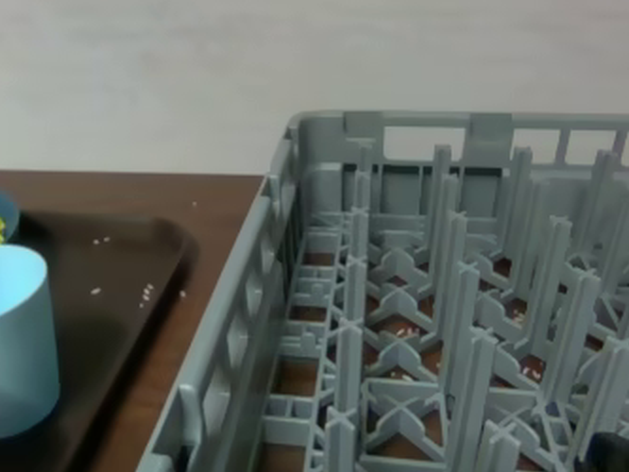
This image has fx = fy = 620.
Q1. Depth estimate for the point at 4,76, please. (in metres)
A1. Approximately 0.599 m

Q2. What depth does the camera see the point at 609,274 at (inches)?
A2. Approximately 15.9 in

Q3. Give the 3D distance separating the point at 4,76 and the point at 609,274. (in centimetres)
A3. Approximately 56.6 cm

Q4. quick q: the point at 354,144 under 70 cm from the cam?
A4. Yes

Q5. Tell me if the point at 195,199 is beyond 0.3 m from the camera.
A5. Yes

